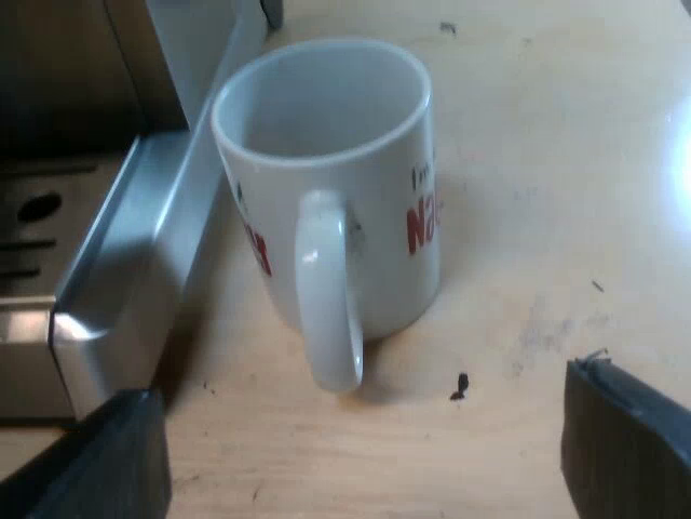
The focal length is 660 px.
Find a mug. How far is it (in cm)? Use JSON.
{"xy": [334, 185], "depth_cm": 22.2}
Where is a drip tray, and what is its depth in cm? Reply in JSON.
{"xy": [109, 270], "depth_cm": 25.3}
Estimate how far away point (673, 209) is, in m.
0.317
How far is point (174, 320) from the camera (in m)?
0.305
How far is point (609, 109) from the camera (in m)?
0.379
